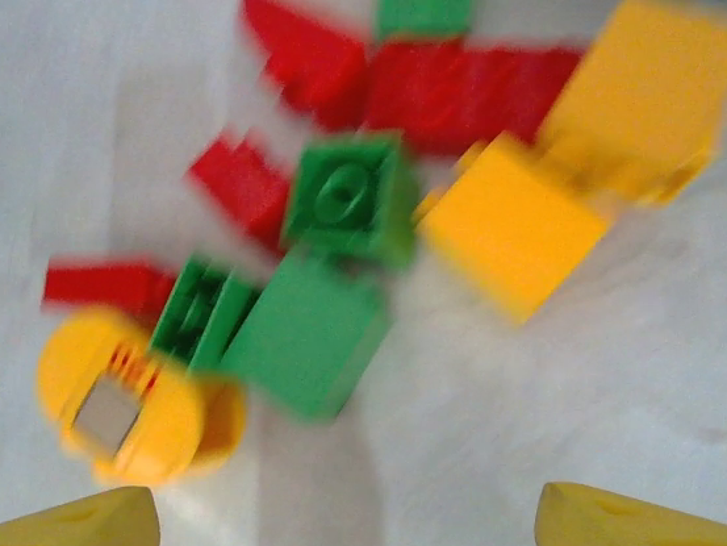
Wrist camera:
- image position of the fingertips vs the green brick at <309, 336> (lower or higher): lower
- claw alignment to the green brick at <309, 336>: 9mm to the left, 5mm up
